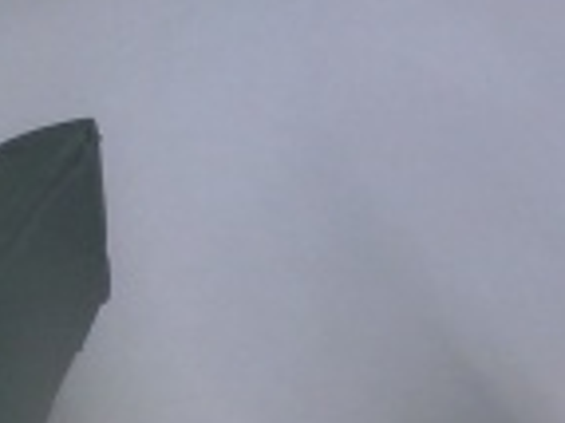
As far as I can tell, the spot at pixel (179, 381) is 16.7 cm from the camera.
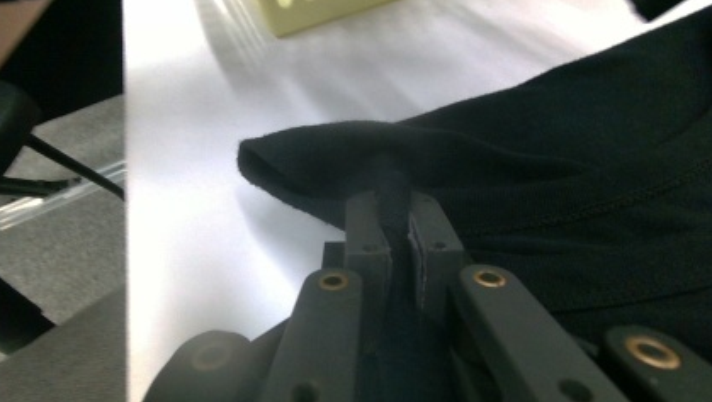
As far as I can tell, the cloth at (546, 141) is 16.7 cm from the camera.
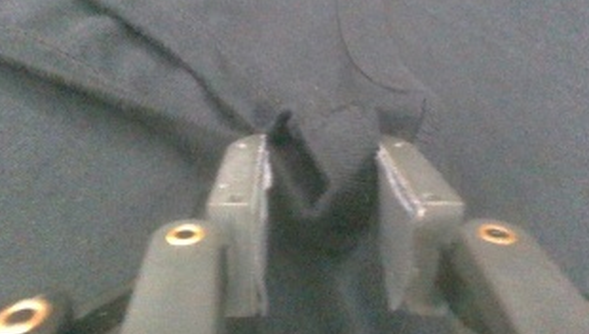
As far as I can tell, the dark fabric at (331, 173) is 9.9 cm from the camera.
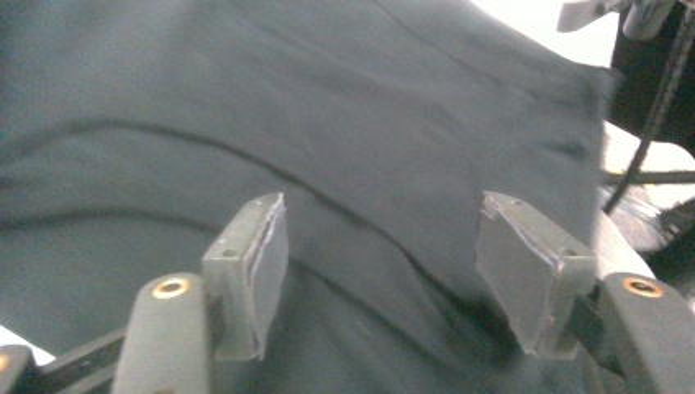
As far as I can tell, the spot at pixel (290, 40) is 24.5 cm from the camera.
